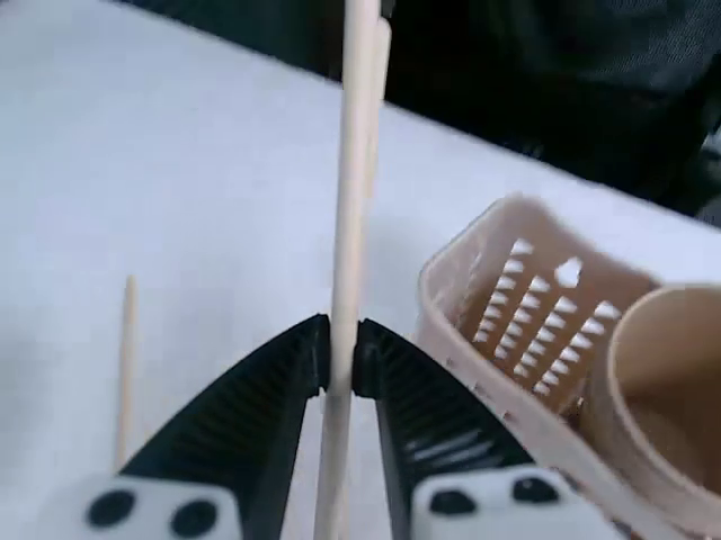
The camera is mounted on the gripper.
> Let me know the depth of pixel (232,383). Give it in centimetres.
Somewhere near 10.6 cm.
> Camera distance of pixel (664,243) (centimetres)?
41.3 cm or so.
> what's the gap in depth from pixel (537,30) to pixel (329,24)
Give it in centimetres.
Estimated 38.4 cm.
> How far from the camera would you say pixel (349,479) is (centimetres)?
About 31.5 cm from the camera.
